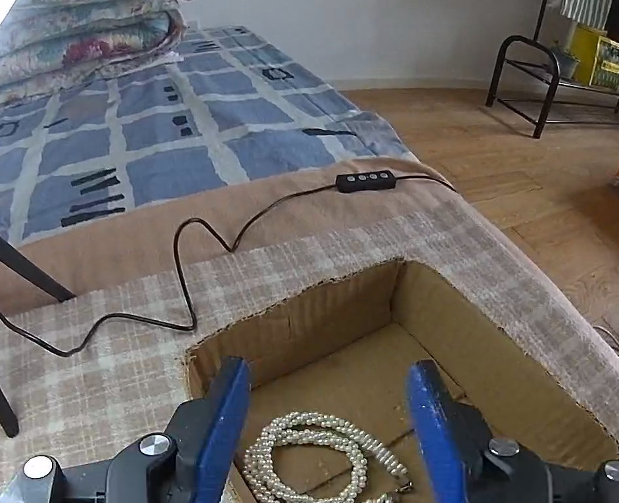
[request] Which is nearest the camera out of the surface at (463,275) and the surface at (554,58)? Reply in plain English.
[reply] Between the surface at (463,275) and the surface at (554,58), the one more in the foreground is the surface at (463,275).
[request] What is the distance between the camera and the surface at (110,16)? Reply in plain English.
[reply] The camera's distance to the surface at (110,16) comes out to 69.1 cm.
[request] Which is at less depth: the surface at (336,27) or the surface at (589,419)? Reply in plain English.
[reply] Out of the surface at (336,27) and the surface at (589,419), closest to the camera is the surface at (589,419).
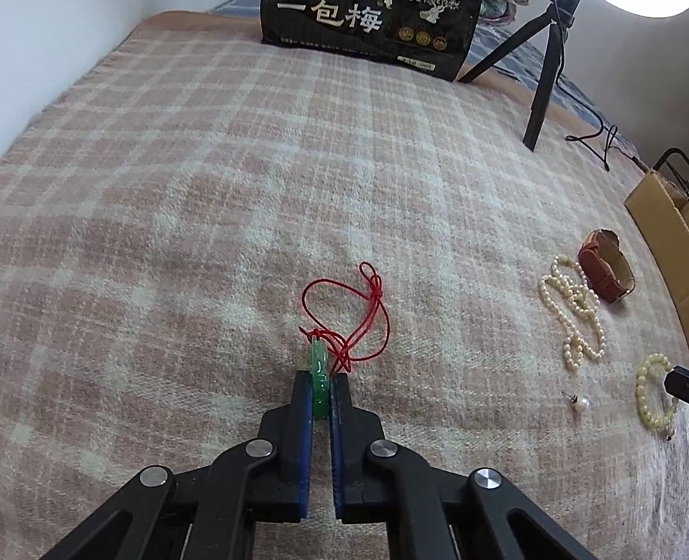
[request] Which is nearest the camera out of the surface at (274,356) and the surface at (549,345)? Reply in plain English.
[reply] Between the surface at (274,356) and the surface at (549,345), the one more in the foreground is the surface at (274,356).
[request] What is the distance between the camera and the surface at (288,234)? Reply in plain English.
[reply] The camera's distance to the surface at (288,234) comes out to 16.0 cm.
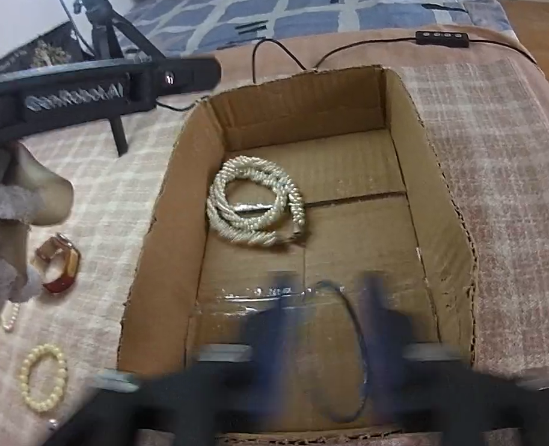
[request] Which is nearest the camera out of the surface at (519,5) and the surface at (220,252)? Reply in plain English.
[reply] Between the surface at (519,5) and the surface at (220,252), the one more in the foreground is the surface at (220,252).
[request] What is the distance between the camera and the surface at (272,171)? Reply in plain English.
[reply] The camera's distance to the surface at (272,171) comes out to 29.1 cm.
